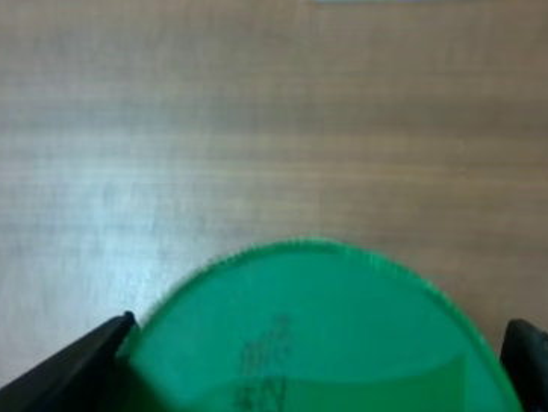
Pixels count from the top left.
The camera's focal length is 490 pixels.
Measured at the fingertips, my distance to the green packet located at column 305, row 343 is 1.0 inches.
